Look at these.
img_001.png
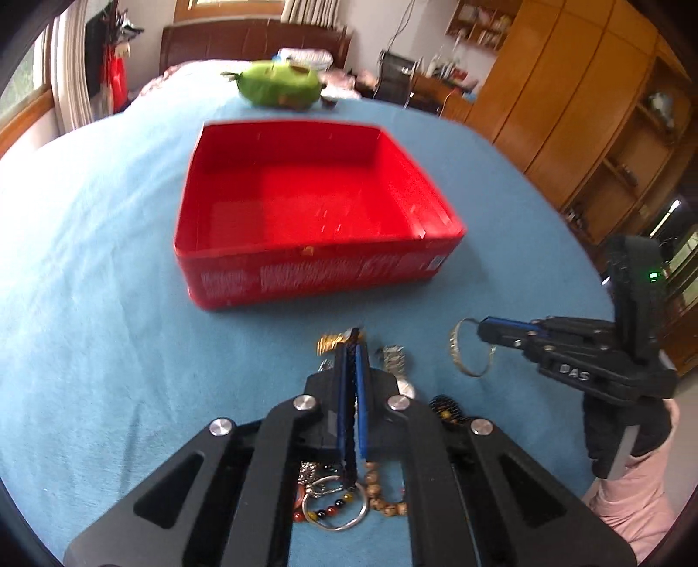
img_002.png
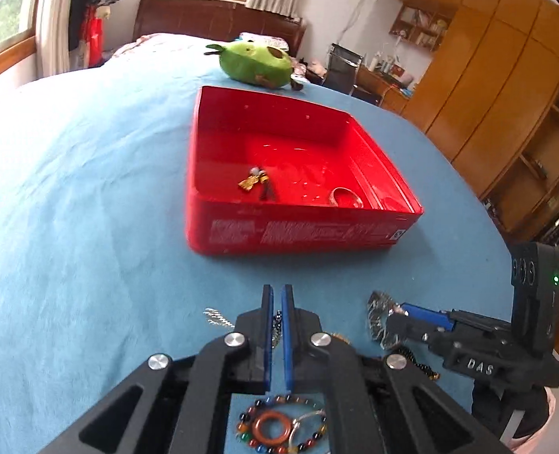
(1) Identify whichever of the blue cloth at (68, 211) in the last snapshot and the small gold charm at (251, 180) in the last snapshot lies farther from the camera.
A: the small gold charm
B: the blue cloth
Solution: A
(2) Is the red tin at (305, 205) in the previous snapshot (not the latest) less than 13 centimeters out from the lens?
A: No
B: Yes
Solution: A
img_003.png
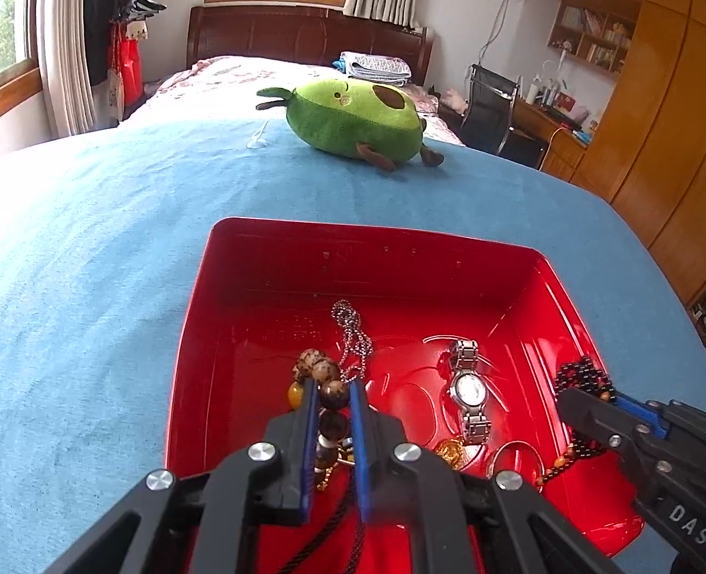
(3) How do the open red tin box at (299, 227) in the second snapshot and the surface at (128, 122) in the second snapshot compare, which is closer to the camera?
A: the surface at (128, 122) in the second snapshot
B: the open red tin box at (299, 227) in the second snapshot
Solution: B
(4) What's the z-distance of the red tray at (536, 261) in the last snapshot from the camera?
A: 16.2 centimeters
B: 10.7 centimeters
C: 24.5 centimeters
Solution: C
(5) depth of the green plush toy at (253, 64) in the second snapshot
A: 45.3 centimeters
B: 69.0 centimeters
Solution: A
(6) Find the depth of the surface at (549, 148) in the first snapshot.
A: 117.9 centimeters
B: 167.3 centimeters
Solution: A
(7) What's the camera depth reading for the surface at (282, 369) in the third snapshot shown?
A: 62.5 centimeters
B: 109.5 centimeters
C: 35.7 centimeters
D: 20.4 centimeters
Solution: D
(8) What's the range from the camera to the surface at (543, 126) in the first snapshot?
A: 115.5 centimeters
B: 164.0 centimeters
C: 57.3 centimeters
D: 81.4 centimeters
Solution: A
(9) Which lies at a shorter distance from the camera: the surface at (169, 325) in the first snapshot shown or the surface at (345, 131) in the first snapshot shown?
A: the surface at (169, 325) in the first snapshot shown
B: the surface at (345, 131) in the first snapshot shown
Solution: A
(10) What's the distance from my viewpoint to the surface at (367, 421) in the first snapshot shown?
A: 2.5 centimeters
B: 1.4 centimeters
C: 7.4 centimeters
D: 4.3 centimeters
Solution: C
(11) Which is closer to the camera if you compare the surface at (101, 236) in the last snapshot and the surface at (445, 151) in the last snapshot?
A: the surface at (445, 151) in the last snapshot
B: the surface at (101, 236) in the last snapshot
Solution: B
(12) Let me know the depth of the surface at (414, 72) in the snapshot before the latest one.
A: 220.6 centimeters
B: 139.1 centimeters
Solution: A
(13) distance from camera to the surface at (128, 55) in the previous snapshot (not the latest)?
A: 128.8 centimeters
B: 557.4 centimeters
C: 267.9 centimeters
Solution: A
